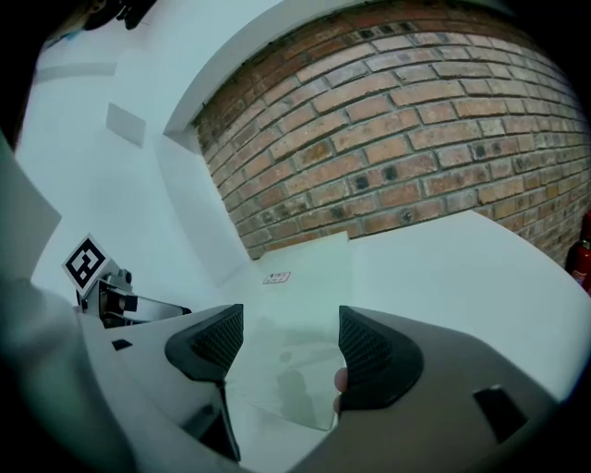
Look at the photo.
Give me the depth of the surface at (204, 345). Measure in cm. 4.7 cm.
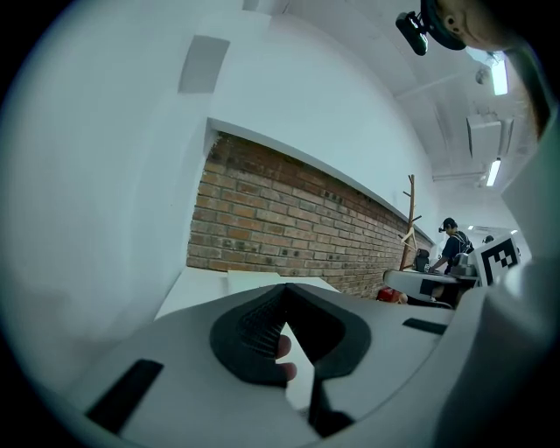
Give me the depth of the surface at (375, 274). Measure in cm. 114.0 cm.
